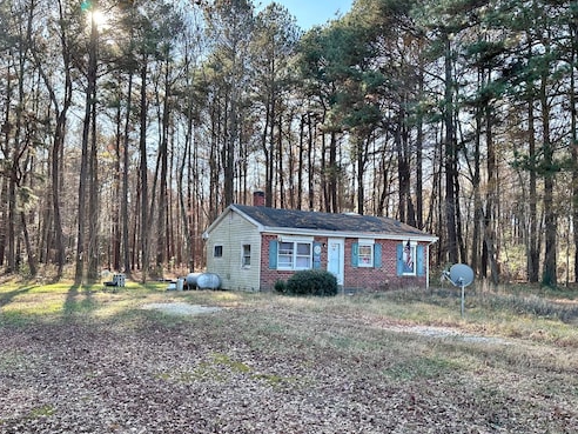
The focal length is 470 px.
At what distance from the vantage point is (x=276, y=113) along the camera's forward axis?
26.8m

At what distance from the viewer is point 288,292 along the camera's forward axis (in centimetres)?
1556

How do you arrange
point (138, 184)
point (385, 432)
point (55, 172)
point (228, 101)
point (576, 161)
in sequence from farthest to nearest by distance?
point (138, 184) > point (228, 101) > point (55, 172) > point (576, 161) > point (385, 432)

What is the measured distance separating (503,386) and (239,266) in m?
13.6

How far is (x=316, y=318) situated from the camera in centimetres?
986

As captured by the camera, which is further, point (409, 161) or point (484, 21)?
point (409, 161)

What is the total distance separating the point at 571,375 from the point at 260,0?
5.25 meters

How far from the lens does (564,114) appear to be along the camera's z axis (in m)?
17.7

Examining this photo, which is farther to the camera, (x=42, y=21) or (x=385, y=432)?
(x=42, y=21)

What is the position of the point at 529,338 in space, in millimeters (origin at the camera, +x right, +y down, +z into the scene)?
(4124, 2077, 7966)

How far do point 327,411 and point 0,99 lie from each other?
76.1ft

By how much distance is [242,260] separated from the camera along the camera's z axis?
17.6 m

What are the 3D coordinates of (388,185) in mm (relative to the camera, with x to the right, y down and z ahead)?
(6024, -1915, 28578)

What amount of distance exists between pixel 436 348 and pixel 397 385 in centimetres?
210

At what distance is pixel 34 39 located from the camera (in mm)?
19707

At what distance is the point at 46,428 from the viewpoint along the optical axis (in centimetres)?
365

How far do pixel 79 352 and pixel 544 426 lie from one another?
5602 millimetres

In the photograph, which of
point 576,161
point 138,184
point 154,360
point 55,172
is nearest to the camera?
point 154,360

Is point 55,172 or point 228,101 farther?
point 228,101

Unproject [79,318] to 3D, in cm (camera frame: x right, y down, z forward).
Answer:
(-418, 202, 962)

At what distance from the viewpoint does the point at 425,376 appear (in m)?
5.26

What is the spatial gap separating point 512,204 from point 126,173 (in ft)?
58.2

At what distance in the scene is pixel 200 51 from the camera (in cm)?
2450
